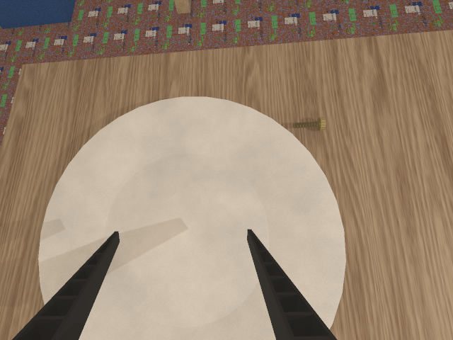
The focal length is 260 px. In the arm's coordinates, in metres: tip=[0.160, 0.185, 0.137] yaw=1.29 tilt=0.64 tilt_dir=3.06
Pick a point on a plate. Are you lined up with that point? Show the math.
Plate: pixel (192, 222)
Where the gripper would land if lowered straight down: (193, 238)
Gap right in the image ≈ 0.000 m
Gap up in the image ≈ 0.012 m
Image right, in the arm's axes = (cos(yaw), sin(yaw)) = (cos(1.29), sin(1.29)) = (0.277, 0.961)
Image up, in the arm's axes = (-sin(yaw), cos(yaw)) = (-0.961, 0.277)
Move = gap right · image right + gap up · image up = 0.000 · (0.277, 0.961) + 0.012 · (-0.961, 0.277) = (-0.012, 0.003) m
New position = tip + move = (0.160, 0.185) + (-0.012, 0.003) = (0.148, 0.188) m
Distance to move = √((-0.012)² + 0.003²) = 0.012 m
Lined up (within 0.02 m)? 0.012 < 0.02, so yes
